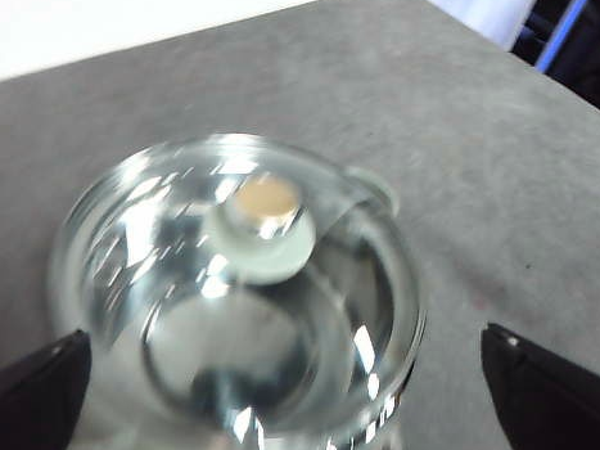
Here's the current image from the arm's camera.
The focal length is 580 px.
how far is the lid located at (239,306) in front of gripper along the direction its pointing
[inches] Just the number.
13.5

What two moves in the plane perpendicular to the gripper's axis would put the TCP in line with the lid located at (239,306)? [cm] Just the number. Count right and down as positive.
[-4.2, 17.3]

